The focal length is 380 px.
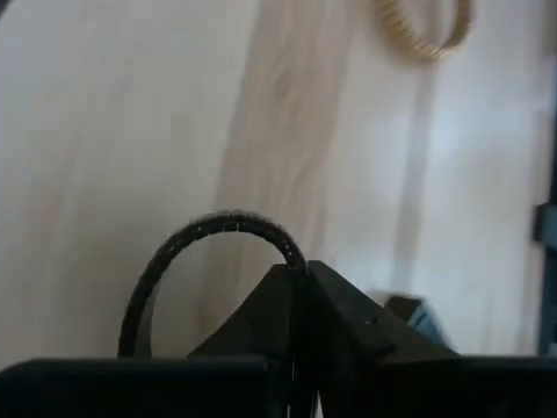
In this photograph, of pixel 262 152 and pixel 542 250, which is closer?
pixel 262 152

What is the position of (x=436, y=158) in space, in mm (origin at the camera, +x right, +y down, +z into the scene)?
(87, -28, 209)

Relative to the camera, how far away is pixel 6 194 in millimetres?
98

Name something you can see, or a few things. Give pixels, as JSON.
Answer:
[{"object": "black ring", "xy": [205, 273]}]

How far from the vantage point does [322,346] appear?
0.082 meters

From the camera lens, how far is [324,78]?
0.165 m

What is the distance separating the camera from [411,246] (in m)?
0.192

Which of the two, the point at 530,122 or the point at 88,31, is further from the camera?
the point at 530,122

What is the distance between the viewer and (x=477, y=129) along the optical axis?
235 mm

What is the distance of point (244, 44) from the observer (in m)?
0.143

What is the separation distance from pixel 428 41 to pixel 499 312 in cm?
16.9

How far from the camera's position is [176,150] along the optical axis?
0.126m

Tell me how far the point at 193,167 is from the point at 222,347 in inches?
3.17

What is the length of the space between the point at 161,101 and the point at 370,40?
0.371ft

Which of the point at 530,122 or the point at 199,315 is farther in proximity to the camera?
the point at 530,122

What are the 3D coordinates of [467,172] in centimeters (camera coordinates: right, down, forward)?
(11.1, -2.2, 22.5)

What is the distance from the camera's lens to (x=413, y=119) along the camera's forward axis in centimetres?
19.9
